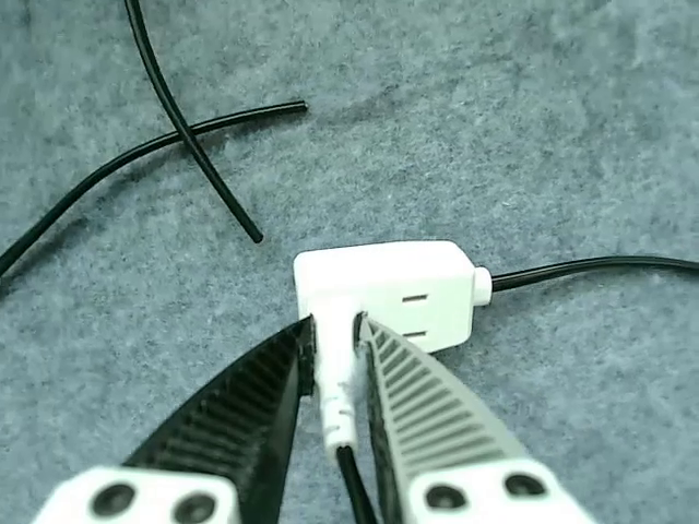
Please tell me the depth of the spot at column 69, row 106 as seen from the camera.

16.8 centimeters.

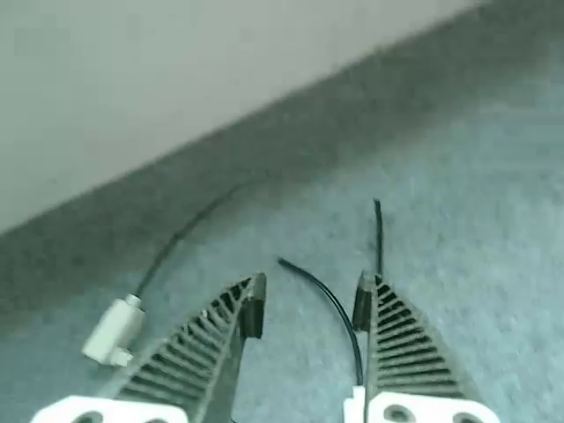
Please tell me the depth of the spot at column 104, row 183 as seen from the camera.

41.5 centimeters.

